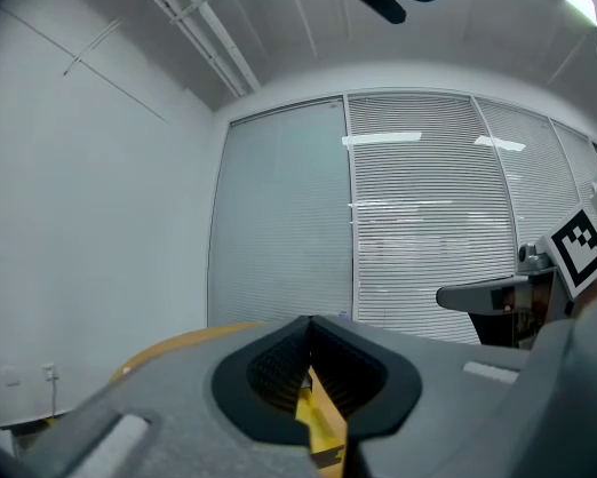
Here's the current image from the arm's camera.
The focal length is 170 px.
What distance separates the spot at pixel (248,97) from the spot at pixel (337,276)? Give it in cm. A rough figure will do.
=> 191cm
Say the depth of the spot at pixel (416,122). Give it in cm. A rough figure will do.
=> 95cm
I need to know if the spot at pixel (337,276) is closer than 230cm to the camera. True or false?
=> true
